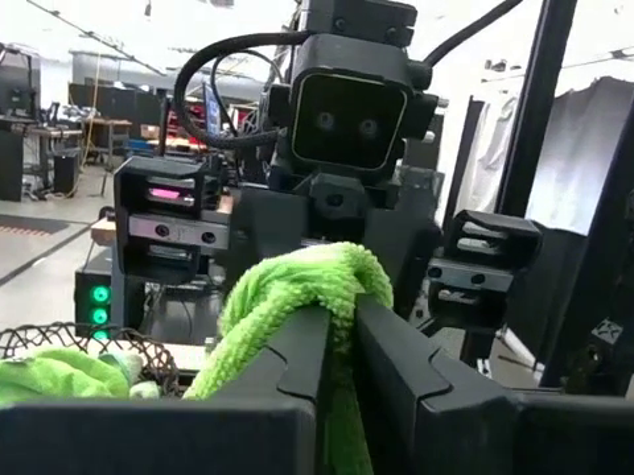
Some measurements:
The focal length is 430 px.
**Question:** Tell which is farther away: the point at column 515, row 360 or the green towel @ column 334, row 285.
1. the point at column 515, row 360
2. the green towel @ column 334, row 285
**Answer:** 1

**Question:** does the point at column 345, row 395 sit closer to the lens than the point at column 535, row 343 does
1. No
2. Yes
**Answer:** 2

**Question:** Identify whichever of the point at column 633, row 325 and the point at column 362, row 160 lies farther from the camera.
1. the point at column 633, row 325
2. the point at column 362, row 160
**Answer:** 1

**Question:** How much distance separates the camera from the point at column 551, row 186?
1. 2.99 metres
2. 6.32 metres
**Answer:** 1

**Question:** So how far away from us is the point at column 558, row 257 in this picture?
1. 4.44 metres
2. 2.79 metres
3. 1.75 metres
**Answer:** 2

